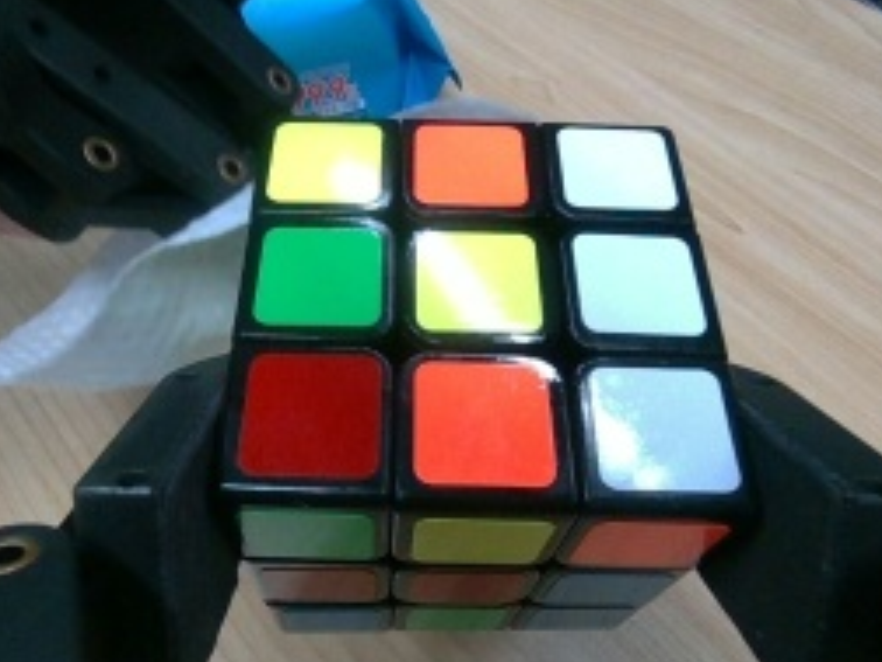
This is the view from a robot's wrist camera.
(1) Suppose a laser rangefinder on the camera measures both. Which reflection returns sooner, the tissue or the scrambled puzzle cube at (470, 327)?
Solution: The scrambled puzzle cube.
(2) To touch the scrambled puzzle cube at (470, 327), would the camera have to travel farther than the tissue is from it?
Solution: No.
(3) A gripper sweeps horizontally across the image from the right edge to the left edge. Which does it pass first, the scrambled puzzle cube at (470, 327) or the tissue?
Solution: The scrambled puzzle cube.
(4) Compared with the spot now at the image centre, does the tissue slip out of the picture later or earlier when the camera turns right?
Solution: Earlier.
